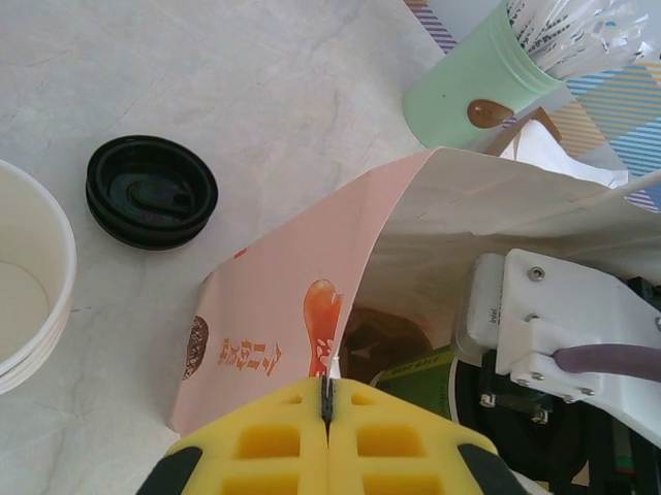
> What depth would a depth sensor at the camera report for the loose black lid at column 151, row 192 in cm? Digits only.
30.6
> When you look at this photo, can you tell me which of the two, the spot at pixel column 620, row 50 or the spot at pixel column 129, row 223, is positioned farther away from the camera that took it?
spot at pixel column 620, row 50
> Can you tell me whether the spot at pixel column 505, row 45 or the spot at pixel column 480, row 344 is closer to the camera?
spot at pixel column 480, row 344
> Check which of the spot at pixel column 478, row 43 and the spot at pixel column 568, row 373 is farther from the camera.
spot at pixel column 478, row 43
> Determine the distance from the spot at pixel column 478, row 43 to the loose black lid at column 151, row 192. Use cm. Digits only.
35.4
